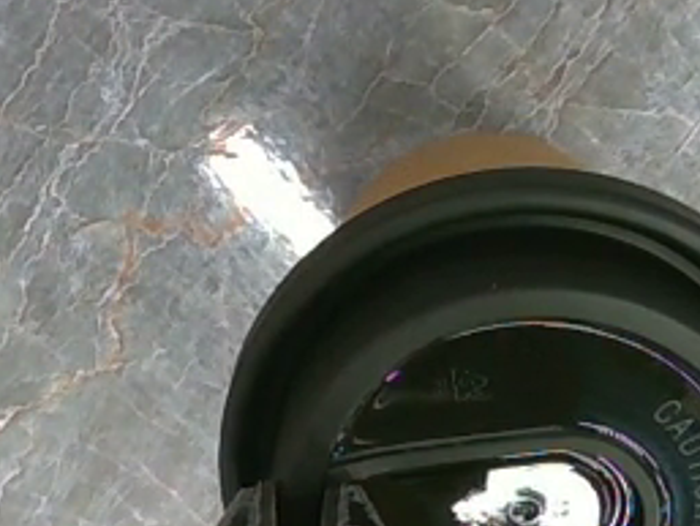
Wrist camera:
Please tell me the depth of point (622,69) as seen from the camera. Answer in cm.
Answer: 23.4 cm.
How far apart, point to point, are point (219,309) and point (622,69), in cm?
Answer: 10.6 cm.
So how far away from us is point (219,309) in this picture, in cm?
Answer: 25.6 cm.
